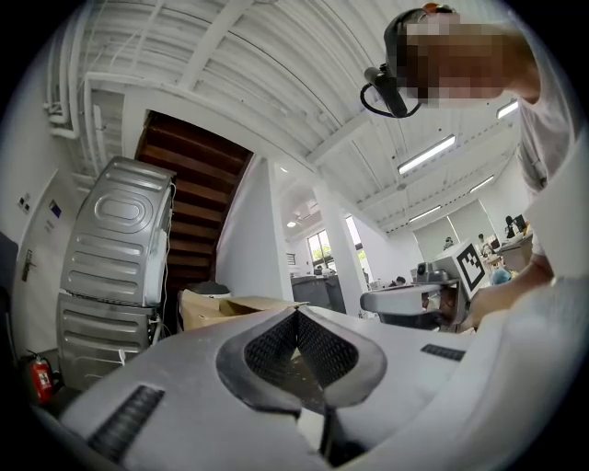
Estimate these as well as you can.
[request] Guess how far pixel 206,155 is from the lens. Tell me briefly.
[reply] Approximately 1.35 m.
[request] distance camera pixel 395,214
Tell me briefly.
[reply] The depth is 3.88 m.
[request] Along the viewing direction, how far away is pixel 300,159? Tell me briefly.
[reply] Roughly 1.68 m from the viewpoint.
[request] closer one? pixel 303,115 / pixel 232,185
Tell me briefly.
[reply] Pixel 303,115 sits closer.
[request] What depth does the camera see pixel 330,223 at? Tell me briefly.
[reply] 1.78 m.
